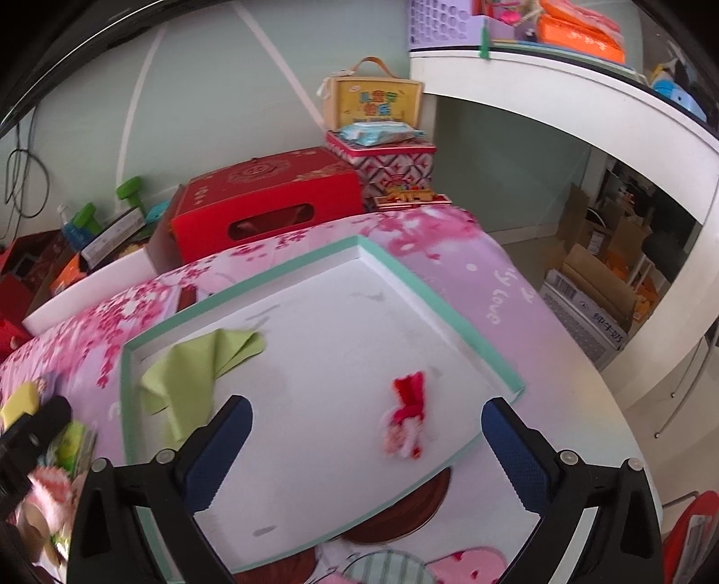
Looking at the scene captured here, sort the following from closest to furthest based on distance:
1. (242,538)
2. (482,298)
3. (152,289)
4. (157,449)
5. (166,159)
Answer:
(242,538) < (157,449) < (482,298) < (152,289) < (166,159)

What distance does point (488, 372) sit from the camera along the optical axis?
0.660ft

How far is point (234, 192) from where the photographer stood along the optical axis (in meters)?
0.40

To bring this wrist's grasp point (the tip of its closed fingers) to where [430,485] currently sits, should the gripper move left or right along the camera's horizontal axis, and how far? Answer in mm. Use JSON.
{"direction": "right", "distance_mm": 43}

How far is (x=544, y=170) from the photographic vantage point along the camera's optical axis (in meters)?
0.91

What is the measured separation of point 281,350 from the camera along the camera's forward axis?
9.22 inches

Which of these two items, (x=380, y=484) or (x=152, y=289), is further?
(x=152, y=289)

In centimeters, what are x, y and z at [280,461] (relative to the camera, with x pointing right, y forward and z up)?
(-5.9, 17.1, -10.2)

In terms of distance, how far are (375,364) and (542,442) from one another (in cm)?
16.1

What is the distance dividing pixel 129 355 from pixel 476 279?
1.280 ft

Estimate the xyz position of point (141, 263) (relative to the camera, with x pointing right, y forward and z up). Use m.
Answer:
(-0.345, 0.319, 0.084)

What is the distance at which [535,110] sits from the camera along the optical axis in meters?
0.26

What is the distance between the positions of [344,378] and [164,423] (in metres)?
0.17

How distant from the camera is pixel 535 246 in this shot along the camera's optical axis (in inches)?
46.38

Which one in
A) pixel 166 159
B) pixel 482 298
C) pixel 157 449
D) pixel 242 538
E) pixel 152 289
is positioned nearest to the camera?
pixel 242 538

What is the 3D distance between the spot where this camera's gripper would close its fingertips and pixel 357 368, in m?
0.09

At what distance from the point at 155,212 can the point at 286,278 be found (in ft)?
1.50

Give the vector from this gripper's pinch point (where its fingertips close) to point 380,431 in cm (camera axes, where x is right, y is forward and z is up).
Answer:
(1.1, 5.7, -4.5)

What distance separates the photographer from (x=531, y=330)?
24.5 centimetres

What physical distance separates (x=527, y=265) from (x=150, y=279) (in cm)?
131.5

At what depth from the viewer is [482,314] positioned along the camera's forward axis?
0.849 ft

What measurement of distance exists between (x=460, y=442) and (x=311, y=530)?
120mm

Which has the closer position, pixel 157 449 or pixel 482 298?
pixel 157 449

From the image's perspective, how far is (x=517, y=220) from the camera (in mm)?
1076

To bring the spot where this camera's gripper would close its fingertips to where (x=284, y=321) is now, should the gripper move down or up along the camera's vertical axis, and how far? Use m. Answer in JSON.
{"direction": "up", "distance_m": 0.032}

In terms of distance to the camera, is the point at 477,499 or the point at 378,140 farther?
the point at 378,140

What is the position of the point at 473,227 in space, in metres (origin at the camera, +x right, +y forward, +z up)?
(0.154, 0.354, 0.127)
